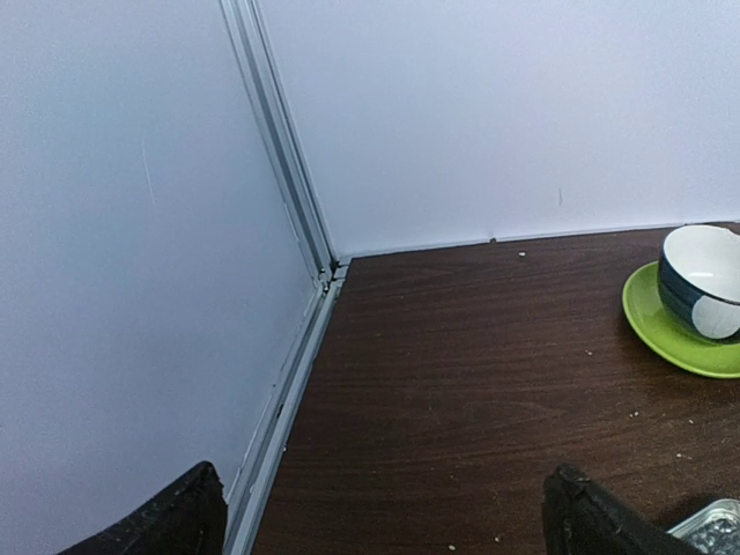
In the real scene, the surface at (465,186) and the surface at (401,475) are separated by 34 centimeters, point to point.
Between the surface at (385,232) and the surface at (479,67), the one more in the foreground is the surface at (479,67).
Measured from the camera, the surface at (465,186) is 45 centimeters away.
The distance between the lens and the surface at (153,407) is 22 centimeters.
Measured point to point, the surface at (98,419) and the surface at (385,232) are 40 centimeters apart.
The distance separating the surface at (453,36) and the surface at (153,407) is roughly 44 centimeters.
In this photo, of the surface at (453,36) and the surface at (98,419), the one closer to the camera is the surface at (98,419).
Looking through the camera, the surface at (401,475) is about 23 centimeters away.
